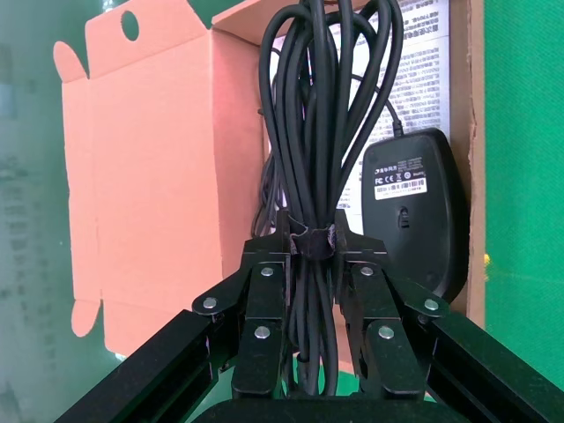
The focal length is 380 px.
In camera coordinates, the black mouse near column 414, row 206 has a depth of 20.7 cm.
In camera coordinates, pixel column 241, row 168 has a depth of 30.1 cm.
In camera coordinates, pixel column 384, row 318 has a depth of 9.8 cm.
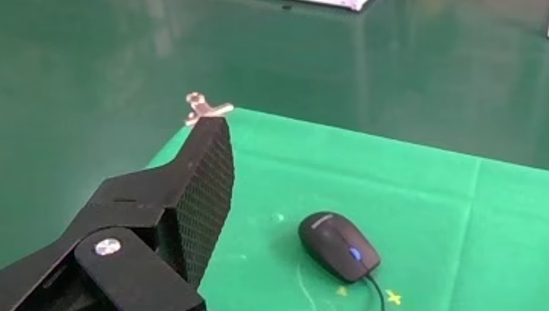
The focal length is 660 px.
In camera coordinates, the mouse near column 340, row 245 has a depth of 69.9 cm.
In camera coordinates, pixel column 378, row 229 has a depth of 75.3 cm.
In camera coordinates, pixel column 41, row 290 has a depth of 10.9 cm.
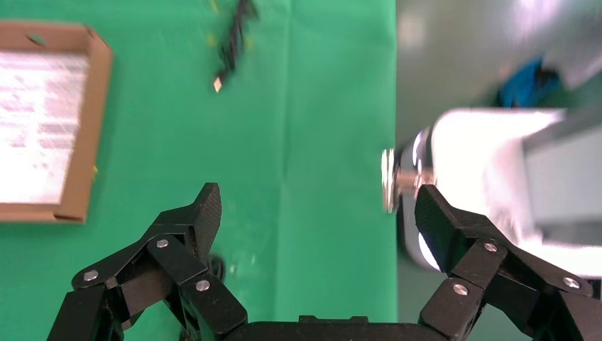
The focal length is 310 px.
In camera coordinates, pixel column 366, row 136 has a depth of 41.8 cm.
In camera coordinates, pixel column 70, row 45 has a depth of 40.2 cm.
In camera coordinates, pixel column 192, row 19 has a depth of 44.1 cm.
